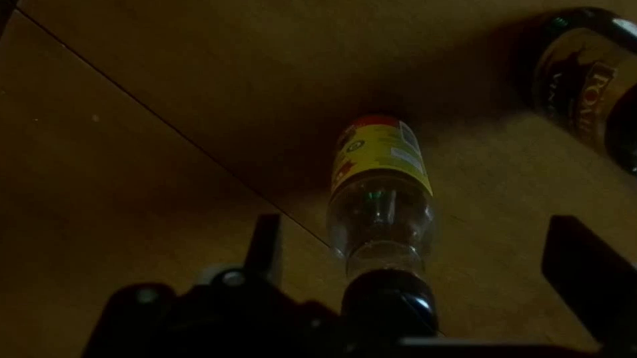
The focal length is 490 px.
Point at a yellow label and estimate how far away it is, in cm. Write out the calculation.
Pixel: (378, 146)
Endpoints: (336, 153), (420, 155)
Size in pixels = √((420 - 336)² + (155 - 153)²) = 84 px
Real size ≈ 5.7 cm
Distance = focal length × real size / size in pixels = 490 × 5.7 / 84 = 33.2 cm
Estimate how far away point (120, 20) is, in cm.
35.5
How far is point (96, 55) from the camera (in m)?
0.368
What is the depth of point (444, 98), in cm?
35.8
